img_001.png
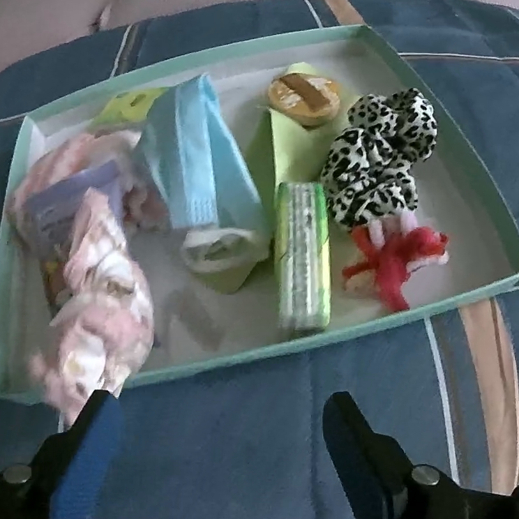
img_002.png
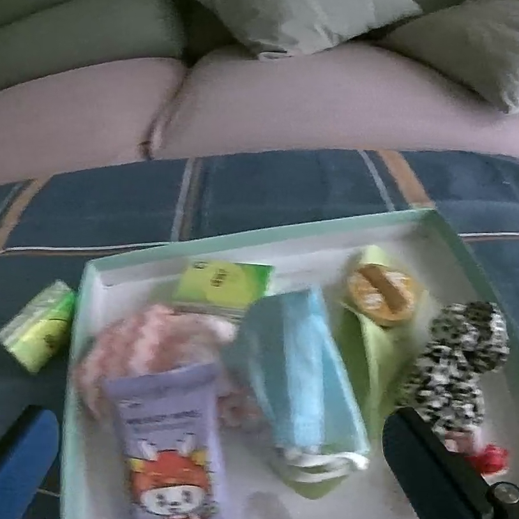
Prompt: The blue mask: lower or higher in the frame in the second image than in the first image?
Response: lower

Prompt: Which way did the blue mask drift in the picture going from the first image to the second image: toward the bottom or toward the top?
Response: toward the bottom

